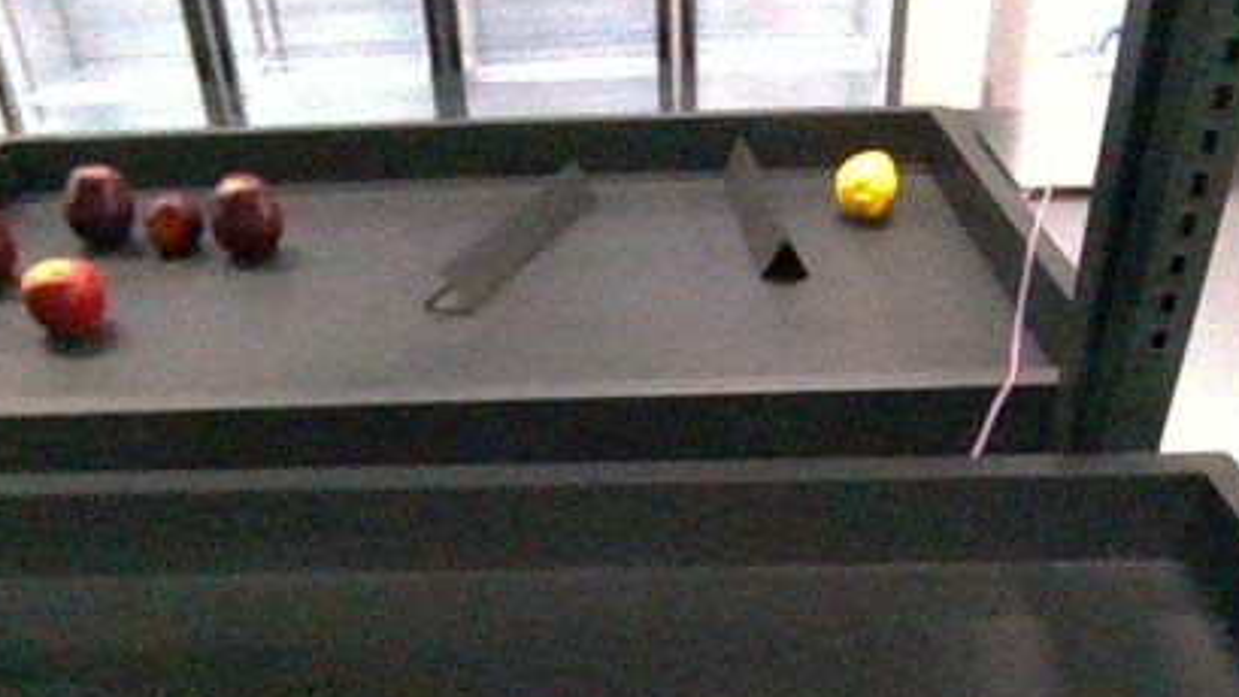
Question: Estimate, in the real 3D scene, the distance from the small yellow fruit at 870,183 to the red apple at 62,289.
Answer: 0.83 m

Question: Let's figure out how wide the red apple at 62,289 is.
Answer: 0.07 m

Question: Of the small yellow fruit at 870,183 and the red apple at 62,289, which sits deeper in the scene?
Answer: the small yellow fruit

